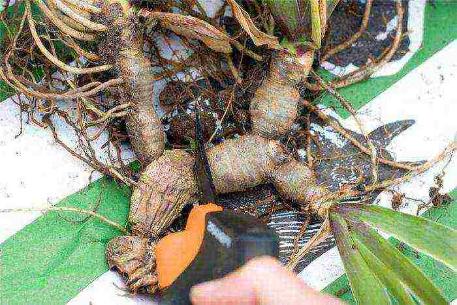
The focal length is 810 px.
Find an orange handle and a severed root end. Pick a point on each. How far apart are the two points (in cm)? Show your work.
Orange handle: pixel (181, 246), depth ≈ 55.5 cm
Severed root end: pixel (134, 262), depth ≈ 56.2 cm
Difference across the image ≈ 3.6 cm
Depth difference = 56.2 − 55.5 = 0.7 cm
Distance = √(difference across the image² + depth difference²) = √(3.6² + 0.7²) = 3.7 cm
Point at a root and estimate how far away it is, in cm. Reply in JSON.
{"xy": [353, 139], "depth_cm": 63.6}
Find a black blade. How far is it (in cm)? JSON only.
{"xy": [203, 167], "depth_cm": 58.9}
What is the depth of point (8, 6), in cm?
61.6
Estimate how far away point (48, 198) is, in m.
0.594
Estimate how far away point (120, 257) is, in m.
0.566
